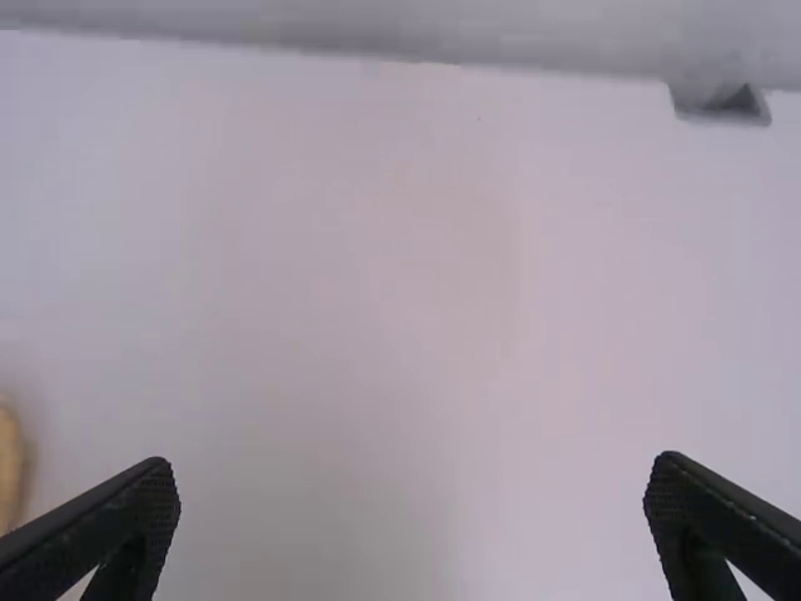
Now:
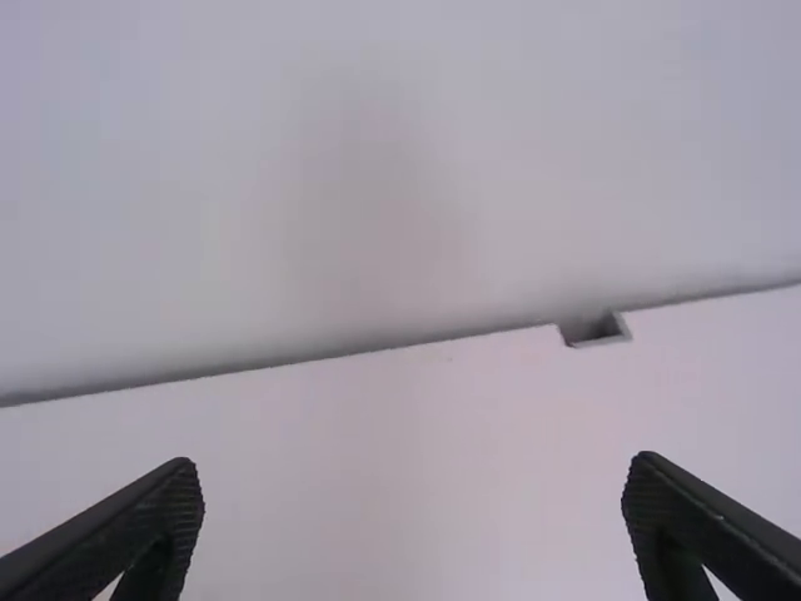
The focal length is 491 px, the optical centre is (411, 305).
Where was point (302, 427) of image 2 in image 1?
[250, 145]
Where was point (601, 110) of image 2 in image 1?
out of view
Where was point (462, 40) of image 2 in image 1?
out of view
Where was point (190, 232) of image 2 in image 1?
out of view
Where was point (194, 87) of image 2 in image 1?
out of view
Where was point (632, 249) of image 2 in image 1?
out of view
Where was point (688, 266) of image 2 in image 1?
out of view
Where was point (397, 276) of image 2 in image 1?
out of view
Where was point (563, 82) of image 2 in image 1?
out of view
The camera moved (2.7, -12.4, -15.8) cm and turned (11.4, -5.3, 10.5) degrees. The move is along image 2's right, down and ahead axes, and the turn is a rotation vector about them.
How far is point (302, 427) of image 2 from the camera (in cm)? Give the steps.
Same point in image 1: (250, 145)
Lens distortion: small
With the camera's turn undone = (250, 145) rotated by (-11.4, 5.3, -10.5) degrees = (288, 276)
Parallax in y = 276 − 427 = -151 px
Pixels from centre = 276 − 305 = -29 px
Depth = (focal length × move down − pixels from centre × move ahead) / parallax = (491 × (-12.4) − (-29) × (-15.8)) / (-151) = (-6088.4 − 458.2) / (-151) = -6546.6 / (-151) = 43.4 cm
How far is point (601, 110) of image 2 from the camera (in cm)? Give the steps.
Same point in image 1: out of view, so can't triangulate
Depth ≈ 32.4 cm
